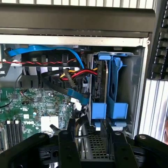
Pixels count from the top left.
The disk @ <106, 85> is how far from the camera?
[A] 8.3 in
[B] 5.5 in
A
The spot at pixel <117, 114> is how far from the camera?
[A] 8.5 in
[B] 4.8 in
A
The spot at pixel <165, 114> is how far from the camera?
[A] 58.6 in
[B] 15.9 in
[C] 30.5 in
B
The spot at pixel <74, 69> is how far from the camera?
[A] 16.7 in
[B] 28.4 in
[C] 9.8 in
C
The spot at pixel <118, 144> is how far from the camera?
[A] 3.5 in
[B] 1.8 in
A
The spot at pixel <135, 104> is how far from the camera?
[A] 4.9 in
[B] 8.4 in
B
